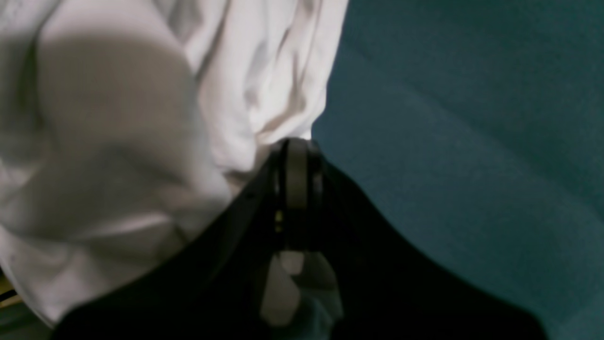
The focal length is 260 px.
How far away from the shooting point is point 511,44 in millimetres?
96

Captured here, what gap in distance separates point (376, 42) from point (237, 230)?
0.097 metres

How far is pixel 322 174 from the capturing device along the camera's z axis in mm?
90

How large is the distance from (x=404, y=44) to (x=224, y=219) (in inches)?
3.91

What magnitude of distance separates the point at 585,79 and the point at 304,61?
10.2cm

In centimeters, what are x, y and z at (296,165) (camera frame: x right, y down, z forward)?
(-0.2, -0.2, 9.2)

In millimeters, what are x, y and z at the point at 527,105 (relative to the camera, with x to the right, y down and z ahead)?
(84, -24, 96)

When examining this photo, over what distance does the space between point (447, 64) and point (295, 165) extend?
74mm

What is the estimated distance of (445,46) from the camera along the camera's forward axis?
0.339 ft

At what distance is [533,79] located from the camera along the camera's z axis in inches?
3.71

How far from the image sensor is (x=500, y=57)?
9.7 centimetres

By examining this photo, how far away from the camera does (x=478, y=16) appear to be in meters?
0.098

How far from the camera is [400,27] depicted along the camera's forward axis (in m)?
0.108

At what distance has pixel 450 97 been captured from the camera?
10.4 cm

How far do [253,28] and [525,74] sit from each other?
0.105 m

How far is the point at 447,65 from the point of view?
104 millimetres

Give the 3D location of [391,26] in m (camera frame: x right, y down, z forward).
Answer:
(0.038, -0.061, 0.109)

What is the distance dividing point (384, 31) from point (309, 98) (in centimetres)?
4.3
